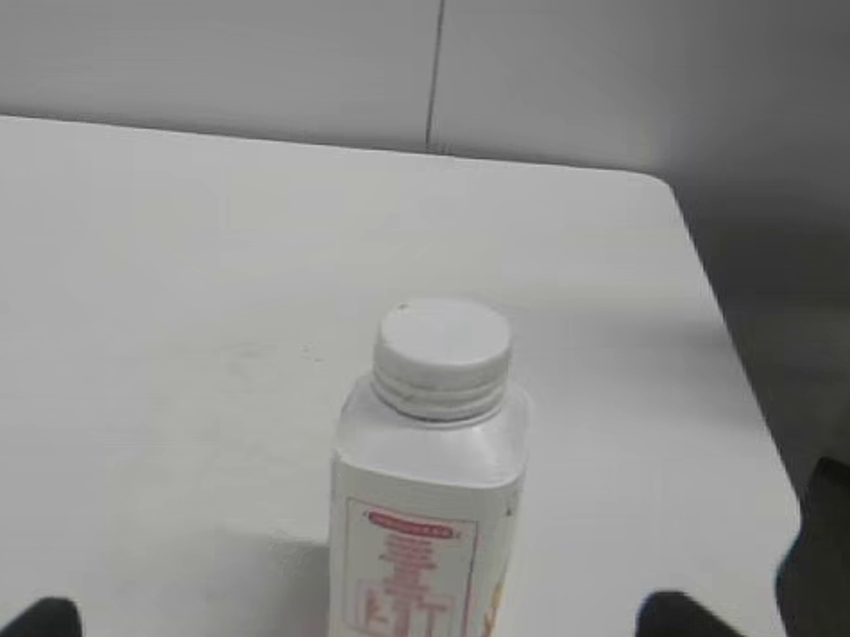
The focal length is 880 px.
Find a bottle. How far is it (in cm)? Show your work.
Pixel: (430, 457)
Edge pixels: (333, 481), (515, 511)
Size in pixels = √((515 - 333)² + (511 - 481)²) = 184 px
Actual size ≈ 5.4 cm
Depth = focal length × actual size / size in pixels = 880 × 5.4 / 184 = 25.8 cm
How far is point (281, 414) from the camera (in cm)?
43.0
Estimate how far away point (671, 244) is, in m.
0.586
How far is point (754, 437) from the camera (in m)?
0.420
